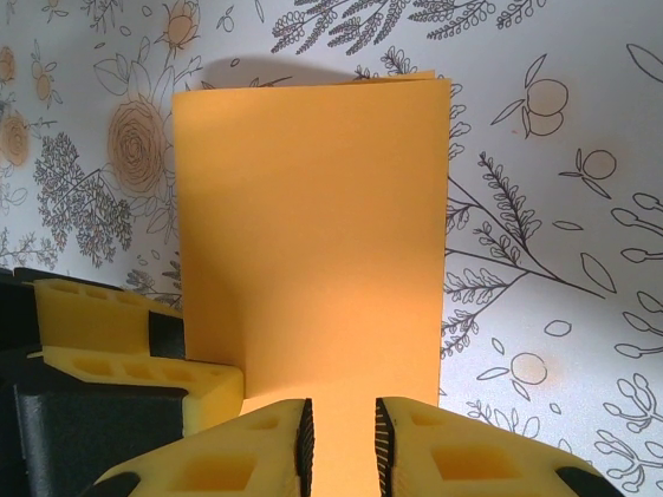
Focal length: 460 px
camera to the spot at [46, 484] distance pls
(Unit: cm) 10.5 cm.
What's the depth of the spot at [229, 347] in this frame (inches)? 6.3 in.
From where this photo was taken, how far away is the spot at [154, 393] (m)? 0.116 m.
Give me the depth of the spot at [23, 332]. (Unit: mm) 158 mm.
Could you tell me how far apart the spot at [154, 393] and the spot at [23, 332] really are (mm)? 74 mm.
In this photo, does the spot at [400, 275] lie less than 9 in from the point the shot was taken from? Yes.
